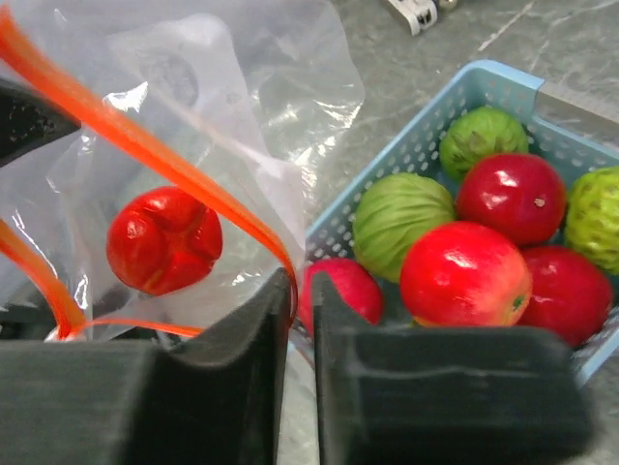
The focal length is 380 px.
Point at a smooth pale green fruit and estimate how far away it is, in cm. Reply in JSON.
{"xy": [404, 205], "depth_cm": 28.8}
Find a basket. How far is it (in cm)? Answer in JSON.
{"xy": [485, 82], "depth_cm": 33.1}
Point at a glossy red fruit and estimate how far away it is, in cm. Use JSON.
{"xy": [571, 302], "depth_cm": 24.7}
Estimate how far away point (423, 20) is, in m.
0.461
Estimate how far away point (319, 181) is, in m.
0.444
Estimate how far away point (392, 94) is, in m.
0.456
